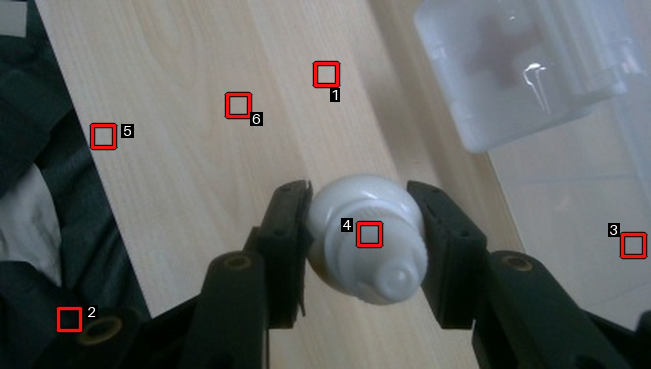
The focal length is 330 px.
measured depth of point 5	18.2 cm
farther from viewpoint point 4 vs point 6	point 6
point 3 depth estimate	20.8 cm
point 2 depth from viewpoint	24.5 cm
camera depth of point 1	19.1 cm
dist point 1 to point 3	21.9 cm
